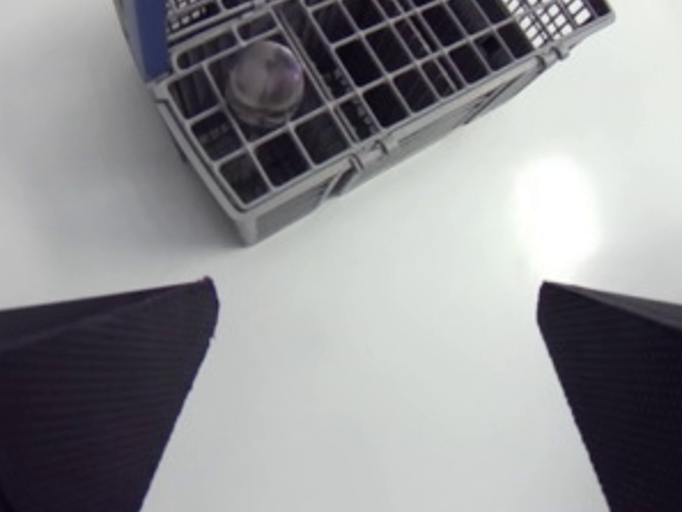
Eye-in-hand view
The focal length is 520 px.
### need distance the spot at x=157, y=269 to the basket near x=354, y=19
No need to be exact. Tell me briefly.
Approximately 18 cm.

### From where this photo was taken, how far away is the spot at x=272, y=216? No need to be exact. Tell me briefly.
22 cm or so.

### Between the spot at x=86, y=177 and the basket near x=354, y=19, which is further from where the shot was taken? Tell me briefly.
Farther: the spot at x=86, y=177

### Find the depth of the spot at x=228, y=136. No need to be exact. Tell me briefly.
Around 19 cm.

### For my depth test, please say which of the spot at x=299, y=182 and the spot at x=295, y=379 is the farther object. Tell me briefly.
Looks like the spot at x=295, y=379.

